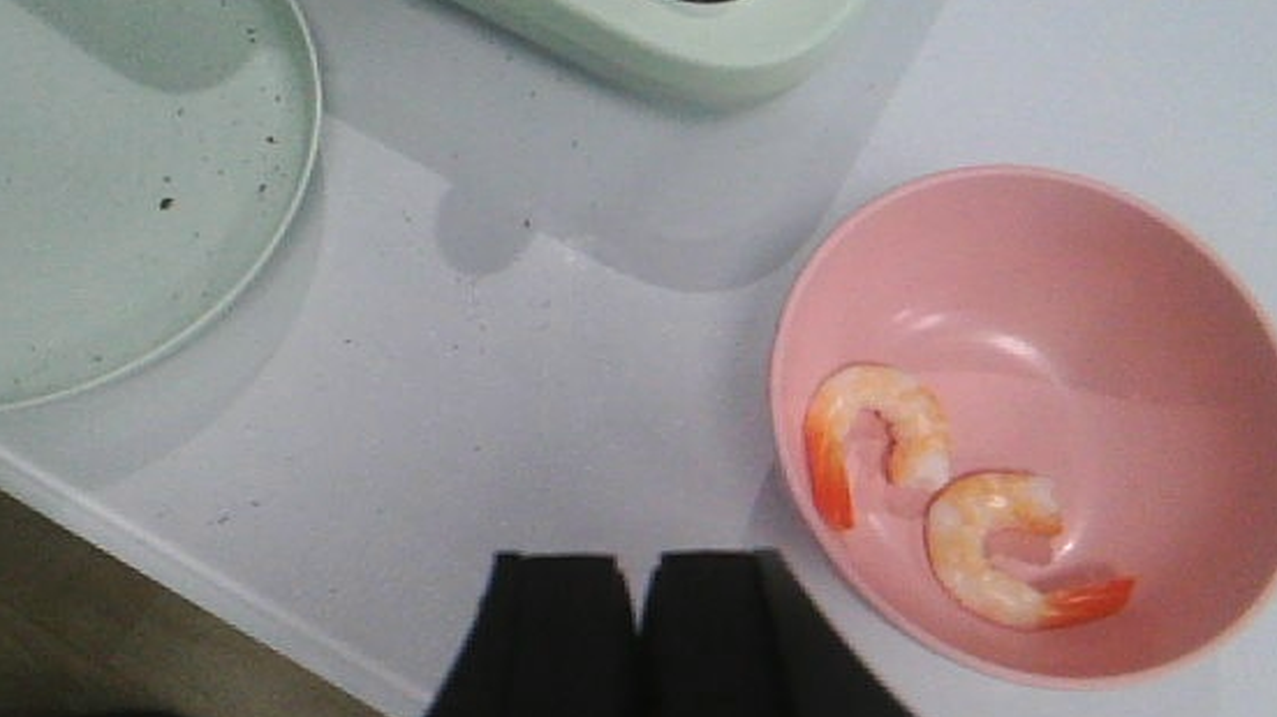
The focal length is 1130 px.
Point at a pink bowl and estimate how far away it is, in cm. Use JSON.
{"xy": [1095, 357], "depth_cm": 32.7}
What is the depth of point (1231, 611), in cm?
26.6
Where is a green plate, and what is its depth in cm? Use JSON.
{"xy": [102, 86], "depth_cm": 36.3}
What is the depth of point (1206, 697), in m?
0.311
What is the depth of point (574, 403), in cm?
33.5
